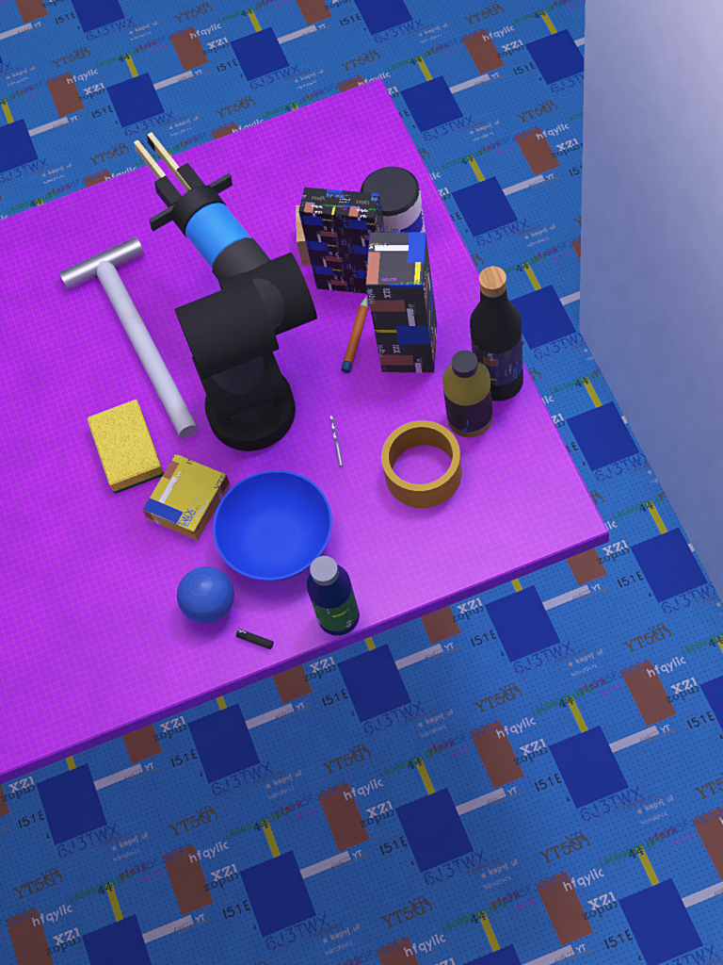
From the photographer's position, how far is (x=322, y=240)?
2.099 m

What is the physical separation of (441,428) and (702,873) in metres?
1.054

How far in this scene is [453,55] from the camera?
348.0 centimetres

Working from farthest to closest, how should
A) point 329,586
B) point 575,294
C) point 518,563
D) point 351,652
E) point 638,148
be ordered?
point 575,294 → point 351,652 → point 638,148 → point 518,563 → point 329,586

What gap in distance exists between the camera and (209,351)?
183.9 cm

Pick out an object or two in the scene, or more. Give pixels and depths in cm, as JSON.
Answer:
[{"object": "hammer", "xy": [133, 324], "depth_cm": 217.9}]

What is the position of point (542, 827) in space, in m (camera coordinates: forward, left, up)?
(2.773, -0.292, -0.556)

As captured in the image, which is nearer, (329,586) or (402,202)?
(329,586)

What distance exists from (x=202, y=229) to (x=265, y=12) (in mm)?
1720

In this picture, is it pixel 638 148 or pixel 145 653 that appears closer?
pixel 145 653

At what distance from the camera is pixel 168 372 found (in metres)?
2.154

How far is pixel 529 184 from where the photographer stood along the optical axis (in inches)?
130.83

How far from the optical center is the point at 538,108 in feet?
11.153

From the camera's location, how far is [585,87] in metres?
2.542

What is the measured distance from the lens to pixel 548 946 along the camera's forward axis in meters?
2.691

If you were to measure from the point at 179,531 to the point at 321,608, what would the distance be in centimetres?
24.1

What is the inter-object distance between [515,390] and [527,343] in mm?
1088

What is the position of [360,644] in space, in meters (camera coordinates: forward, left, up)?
(2.944, 0.002, -0.276)
